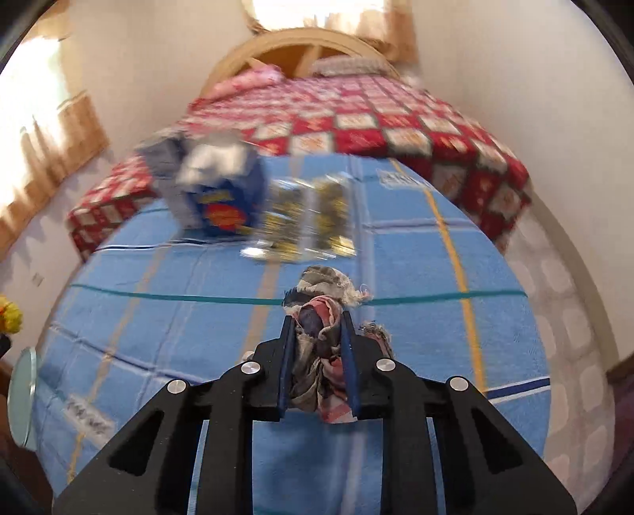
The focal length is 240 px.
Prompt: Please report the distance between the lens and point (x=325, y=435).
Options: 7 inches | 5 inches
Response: 5 inches

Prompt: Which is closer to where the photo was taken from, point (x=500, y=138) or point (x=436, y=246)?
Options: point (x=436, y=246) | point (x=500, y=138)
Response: point (x=436, y=246)

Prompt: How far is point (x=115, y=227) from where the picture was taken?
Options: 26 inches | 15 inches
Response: 26 inches

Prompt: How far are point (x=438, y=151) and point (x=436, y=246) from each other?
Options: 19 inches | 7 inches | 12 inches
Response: 12 inches

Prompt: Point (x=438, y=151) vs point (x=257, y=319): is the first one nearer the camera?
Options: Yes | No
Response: No

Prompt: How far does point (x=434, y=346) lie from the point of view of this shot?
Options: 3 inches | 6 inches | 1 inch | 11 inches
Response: 6 inches

